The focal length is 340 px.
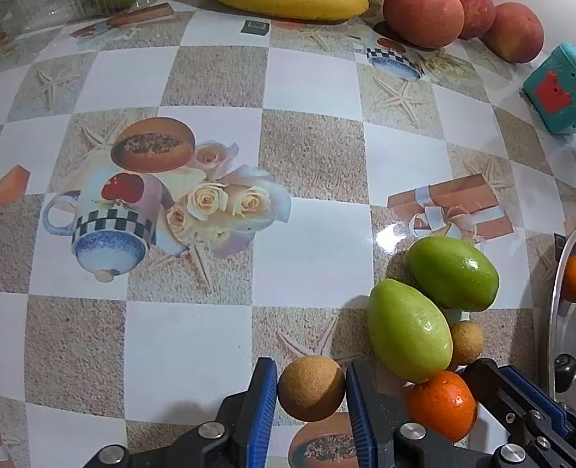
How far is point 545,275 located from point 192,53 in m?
0.32

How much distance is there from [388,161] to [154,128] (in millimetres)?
150

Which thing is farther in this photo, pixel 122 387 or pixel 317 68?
pixel 317 68

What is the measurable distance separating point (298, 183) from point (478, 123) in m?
0.17

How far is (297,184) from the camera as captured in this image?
193mm

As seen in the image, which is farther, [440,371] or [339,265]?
[339,265]

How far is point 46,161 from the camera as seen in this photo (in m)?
0.17

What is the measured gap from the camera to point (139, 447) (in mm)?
132

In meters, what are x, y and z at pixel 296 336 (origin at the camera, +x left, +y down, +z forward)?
(-0.004, 0.052, 0.164)

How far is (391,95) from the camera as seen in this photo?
0.750ft

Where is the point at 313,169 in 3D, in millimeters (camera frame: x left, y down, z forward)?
(-15, -39, 197)

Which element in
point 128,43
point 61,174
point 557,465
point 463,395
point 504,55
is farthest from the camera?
point 504,55

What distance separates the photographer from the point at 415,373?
0.454 ft

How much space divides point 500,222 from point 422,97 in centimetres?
11.4

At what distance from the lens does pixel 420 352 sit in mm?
137

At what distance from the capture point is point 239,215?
0.18 meters

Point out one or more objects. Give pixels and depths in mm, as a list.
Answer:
- round tan fruit (310, 387): 108 mm
- patterned tablecloth (192, 305): 162 mm

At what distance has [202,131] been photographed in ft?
0.64
